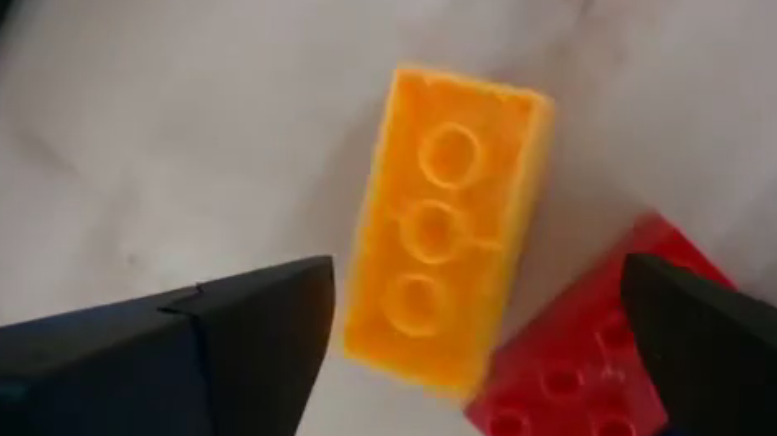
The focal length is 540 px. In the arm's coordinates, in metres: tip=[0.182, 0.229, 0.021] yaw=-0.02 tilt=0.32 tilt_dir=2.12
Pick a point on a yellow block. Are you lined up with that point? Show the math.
Yellow block: at (448, 221)
Spot straight below the gripper: (478, 279)
Error right in the image: about -0.006 m
Error up in the image: about 0.012 m
Image right, in the arm's axes = (cos(yaw), sin(yaw)) = (cos(-0.02), sin(-0.02)) = (1.000, -0.020)
Image up, in the arm's axes = (-sin(yaw), cos(yaw)) = (0.020, 1.000)
Move = error right * image right + error up * image up = -0.006 * (1.000, -0.020) + 0.012 * (0.020, 1.000) = (-0.006, 0.012) m
Goal = tip + move = (0.182, 0.229) + (-0.006, 0.012) = (0.176, 0.241) m
Distance to move = sqrt((-0.006)^2 + 0.012^2) = 0.013 m
Lined up (within 0.02 m)? 0.013 < 0.02, so yes
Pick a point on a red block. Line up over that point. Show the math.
Red block: at (588, 380)
Spot straight below the gripper: (478, 279)
Error right in the image: about 0.022 m
Error up in the image: about -0.022 m
Image right, in the arm's axes = (cos(yaw), sin(yaw)) = (cos(-0.02), sin(-0.02)) = (1.000, -0.020)
Image up, in the arm's axes = (-sin(yaw), cos(yaw)) = (0.020, 1.000)
Move = error right * image right + error up * image up = 0.022 * (1.000, -0.020) + (-0.022) * (0.020, 1.000) = (0.022, -0.022) m
Goal = tip + move = (0.182, 0.229) + (0.022, -0.022) = (0.204, 0.207) m
Distance to move = sqrt(0.022^2 + (-0.022)^2) = 0.031 m
Lined up before the move (within 0.02 m)? 0.031 >= 0.02, so no
